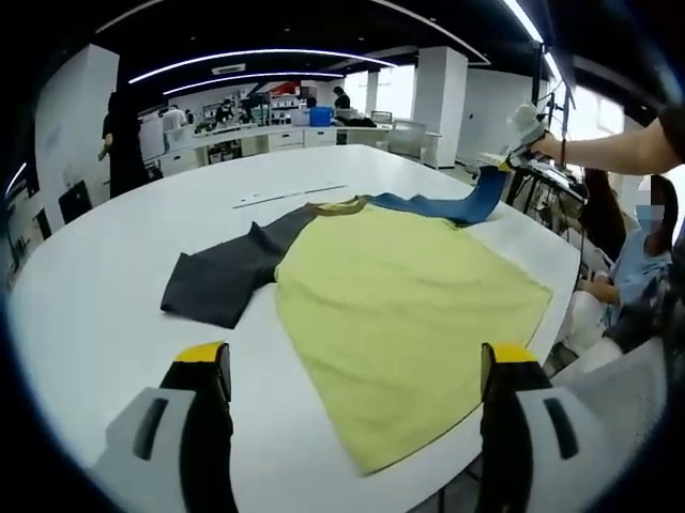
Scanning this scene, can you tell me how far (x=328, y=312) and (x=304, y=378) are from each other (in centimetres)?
7.9

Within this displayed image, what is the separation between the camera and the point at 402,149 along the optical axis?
266.3cm

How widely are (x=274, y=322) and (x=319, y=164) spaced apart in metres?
0.681

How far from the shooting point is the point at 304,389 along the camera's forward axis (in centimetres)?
17.1

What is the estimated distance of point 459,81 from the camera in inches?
121.96

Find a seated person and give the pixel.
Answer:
[630,267]

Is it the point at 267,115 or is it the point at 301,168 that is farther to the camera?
the point at 267,115

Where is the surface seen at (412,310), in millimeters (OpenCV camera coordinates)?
(68, 65, 246)

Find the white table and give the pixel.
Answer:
[96, 289]

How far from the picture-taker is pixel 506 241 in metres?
0.402

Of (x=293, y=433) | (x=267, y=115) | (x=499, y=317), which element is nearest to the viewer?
(x=293, y=433)

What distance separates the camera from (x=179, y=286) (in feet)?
0.787

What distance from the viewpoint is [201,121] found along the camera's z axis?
13.111 feet

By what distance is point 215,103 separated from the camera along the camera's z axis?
155.29 inches

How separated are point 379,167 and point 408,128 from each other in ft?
7.730

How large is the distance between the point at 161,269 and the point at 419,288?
40.9 cm

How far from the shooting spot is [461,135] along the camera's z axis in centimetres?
407.3

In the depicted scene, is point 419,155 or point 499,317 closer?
point 499,317

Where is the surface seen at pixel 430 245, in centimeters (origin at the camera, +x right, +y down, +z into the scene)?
(12.7, -1.3, 35.7)

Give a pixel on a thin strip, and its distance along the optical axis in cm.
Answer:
[289, 195], 53.0 cm
